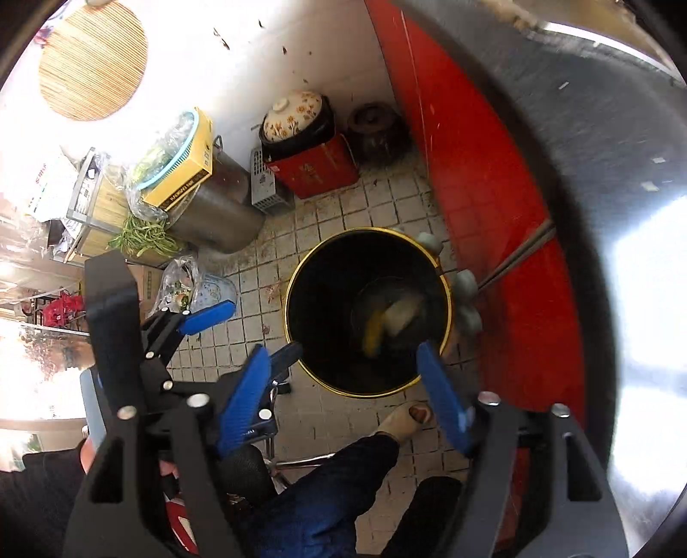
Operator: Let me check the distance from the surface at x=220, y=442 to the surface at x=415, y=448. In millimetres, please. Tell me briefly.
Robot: Around 877 millimeters.
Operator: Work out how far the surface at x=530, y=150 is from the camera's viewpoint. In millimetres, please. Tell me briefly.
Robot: 88 millimeters or so.
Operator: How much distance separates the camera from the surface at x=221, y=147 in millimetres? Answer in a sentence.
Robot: The surface at x=221, y=147 sits about 761 millimeters away.
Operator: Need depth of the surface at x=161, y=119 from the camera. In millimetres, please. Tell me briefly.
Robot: Somewhere near 544 millimeters.
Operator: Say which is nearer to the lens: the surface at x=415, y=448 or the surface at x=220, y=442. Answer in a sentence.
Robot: The closer one is the surface at x=220, y=442.
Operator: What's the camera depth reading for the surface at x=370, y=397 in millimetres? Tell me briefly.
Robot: Close to 330 millimeters.
